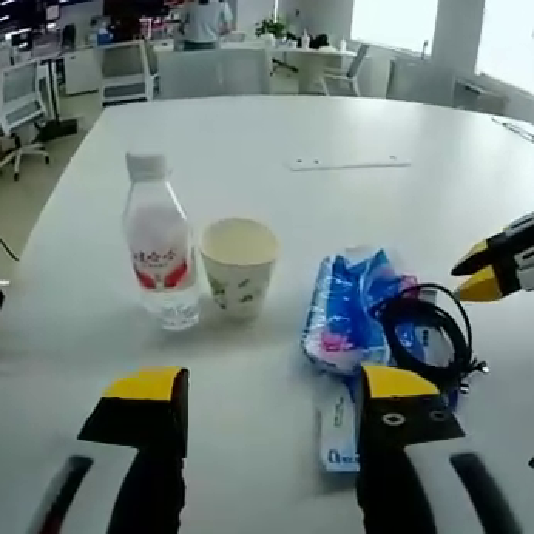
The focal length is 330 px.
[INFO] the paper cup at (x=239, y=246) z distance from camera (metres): 0.305
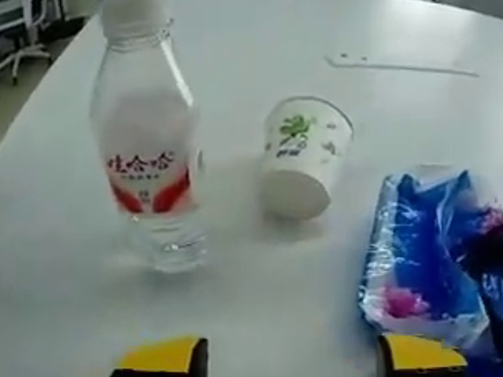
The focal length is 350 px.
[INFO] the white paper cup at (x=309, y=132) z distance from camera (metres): 0.256
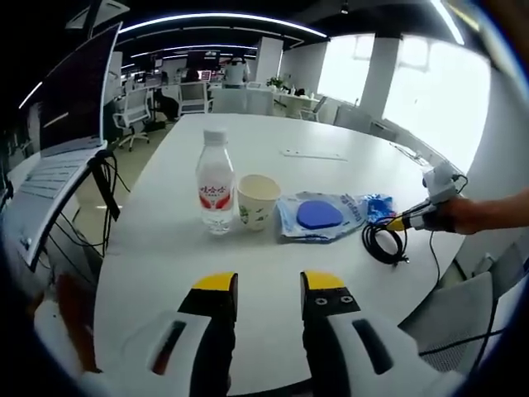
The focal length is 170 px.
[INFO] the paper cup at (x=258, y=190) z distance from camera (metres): 0.310
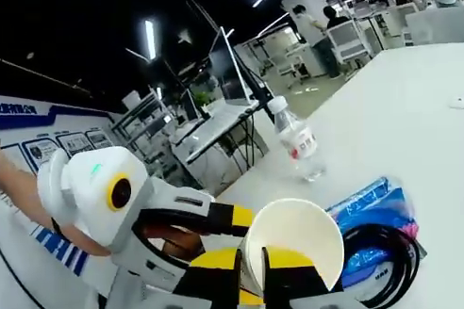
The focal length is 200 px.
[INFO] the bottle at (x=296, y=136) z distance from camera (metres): 0.332
